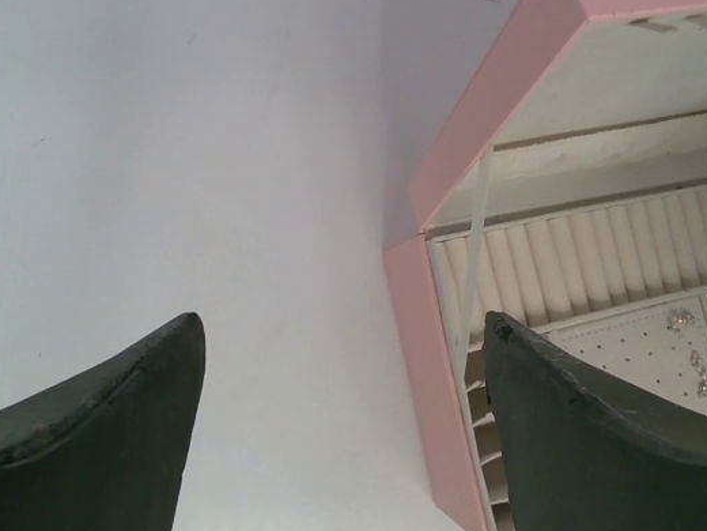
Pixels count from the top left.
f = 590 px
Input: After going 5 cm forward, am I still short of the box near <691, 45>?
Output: Yes
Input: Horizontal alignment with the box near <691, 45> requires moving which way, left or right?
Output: Measured against the claw, the box near <691, 45> lies right.
